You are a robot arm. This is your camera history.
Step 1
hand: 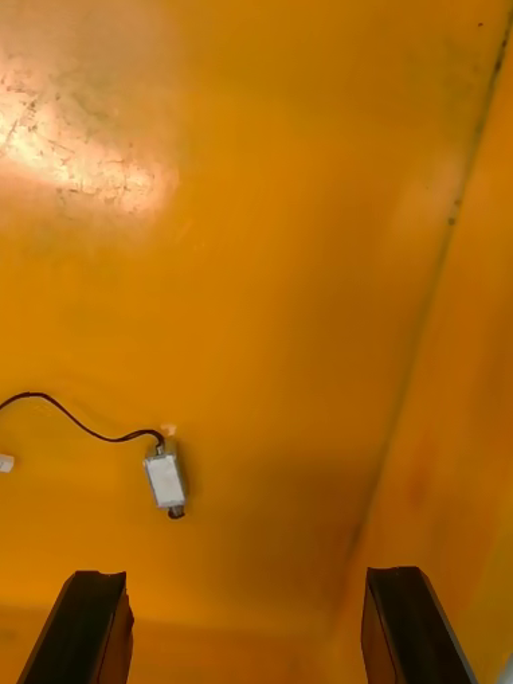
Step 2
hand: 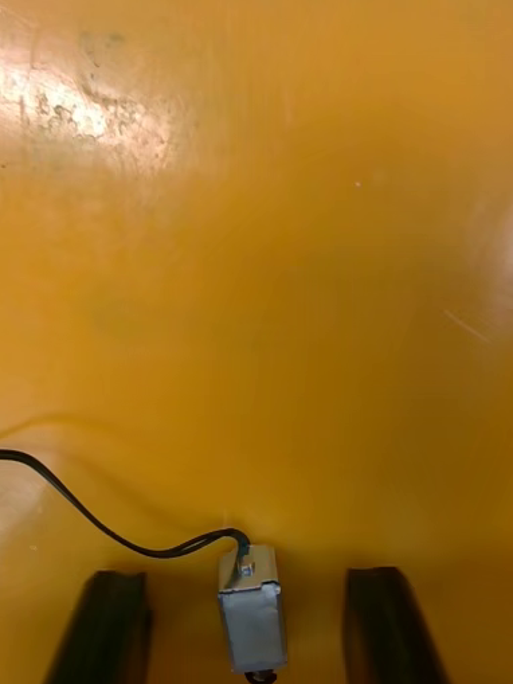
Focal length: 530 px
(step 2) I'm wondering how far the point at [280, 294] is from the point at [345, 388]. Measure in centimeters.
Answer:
2.1
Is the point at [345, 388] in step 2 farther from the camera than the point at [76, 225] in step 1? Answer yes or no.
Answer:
No.
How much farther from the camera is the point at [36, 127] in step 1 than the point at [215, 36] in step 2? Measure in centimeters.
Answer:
8.0
